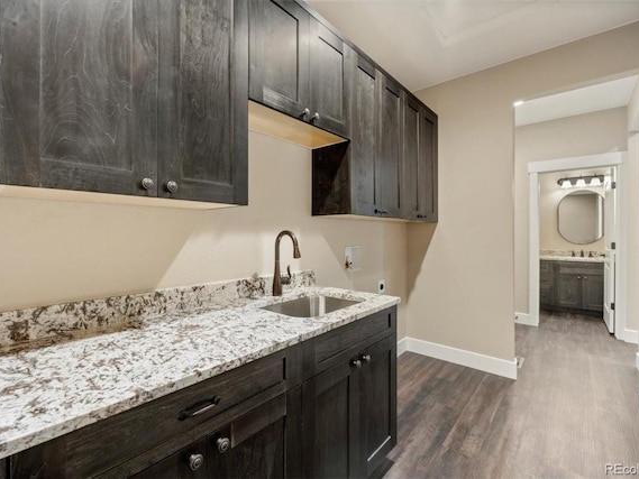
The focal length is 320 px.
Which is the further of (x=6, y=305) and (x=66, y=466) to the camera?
(x=6, y=305)

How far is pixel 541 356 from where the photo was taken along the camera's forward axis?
10.5ft

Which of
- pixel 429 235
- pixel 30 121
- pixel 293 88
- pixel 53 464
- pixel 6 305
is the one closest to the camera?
pixel 53 464

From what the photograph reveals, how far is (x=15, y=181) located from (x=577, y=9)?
3.07m

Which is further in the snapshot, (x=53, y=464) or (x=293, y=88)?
(x=293, y=88)

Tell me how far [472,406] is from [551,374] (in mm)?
1070

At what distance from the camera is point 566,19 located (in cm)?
217

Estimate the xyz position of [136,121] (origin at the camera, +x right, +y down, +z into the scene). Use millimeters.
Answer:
(-563, -363, 980)

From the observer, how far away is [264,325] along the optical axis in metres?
1.23

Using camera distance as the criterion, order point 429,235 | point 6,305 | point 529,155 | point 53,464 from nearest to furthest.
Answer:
point 53,464 → point 6,305 → point 429,235 → point 529,155

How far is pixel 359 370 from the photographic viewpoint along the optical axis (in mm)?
1459

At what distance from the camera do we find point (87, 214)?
3.88ft

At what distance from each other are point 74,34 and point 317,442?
153cm

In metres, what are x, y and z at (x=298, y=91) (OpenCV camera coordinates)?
(-0.10, -0.71, 1.53)

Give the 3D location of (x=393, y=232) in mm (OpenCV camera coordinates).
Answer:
(721, -66, 3107)

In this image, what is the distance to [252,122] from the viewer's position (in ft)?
5.44

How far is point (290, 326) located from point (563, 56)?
2959 millimetres

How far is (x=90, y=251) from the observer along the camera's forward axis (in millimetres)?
1196

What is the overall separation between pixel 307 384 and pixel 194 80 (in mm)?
1171

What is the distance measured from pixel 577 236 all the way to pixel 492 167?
3549 mm

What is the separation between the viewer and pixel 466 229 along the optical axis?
117 inches

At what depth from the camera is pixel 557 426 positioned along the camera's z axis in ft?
6.65

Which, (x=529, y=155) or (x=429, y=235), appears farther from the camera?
(x=529, y=155)
